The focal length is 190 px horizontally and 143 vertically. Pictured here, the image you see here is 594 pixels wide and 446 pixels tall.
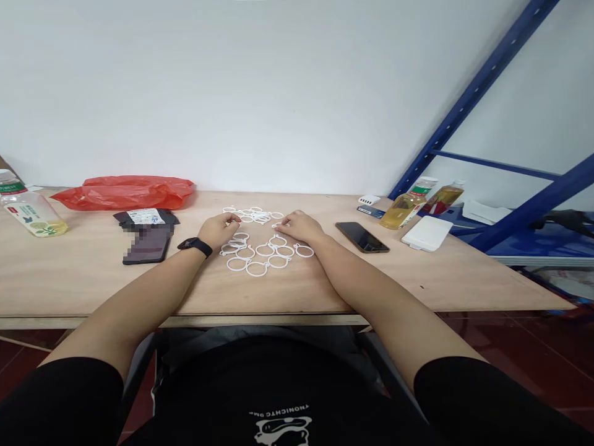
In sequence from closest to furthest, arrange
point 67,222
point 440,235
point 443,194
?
point 67,222
point 440,235
point 443,194

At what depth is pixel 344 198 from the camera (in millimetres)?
859

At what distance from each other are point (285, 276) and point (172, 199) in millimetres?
461

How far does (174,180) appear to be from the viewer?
615 mm

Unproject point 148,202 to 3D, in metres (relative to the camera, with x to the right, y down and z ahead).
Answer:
(-0.458, -0.086, 0.507)

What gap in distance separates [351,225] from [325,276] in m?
0.281

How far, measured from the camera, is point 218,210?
59.6cm

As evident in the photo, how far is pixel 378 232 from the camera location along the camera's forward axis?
2.061ft

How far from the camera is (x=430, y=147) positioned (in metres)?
0.804

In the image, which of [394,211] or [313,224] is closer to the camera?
[313,224]

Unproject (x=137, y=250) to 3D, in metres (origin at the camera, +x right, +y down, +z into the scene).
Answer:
(-0.345, 0.080, 0.350)

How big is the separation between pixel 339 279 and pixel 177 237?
15.31 inches

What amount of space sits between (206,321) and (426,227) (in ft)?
2.189

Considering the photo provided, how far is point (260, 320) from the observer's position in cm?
41.9

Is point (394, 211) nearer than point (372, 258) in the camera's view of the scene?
No

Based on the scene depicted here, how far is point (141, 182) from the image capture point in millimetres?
566

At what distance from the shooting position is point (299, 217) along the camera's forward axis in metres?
0.509

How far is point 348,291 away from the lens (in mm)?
351

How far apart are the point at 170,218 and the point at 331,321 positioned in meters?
0.548

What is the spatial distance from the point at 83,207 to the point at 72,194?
6.0 cm

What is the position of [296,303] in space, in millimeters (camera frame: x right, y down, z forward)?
(-3, 189, 351)

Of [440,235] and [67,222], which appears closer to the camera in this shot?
[67,222]

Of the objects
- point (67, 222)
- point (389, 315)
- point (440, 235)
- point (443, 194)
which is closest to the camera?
point (389, 315)
